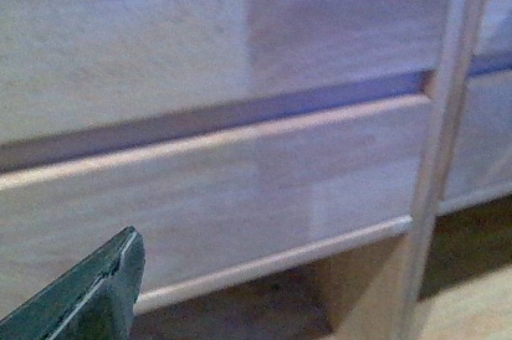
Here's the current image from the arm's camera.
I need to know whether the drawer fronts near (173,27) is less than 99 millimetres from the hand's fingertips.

No

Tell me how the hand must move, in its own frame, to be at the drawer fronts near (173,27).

Left: 84 millimetres, down: 20 millimetres, forward: 224 millimetres

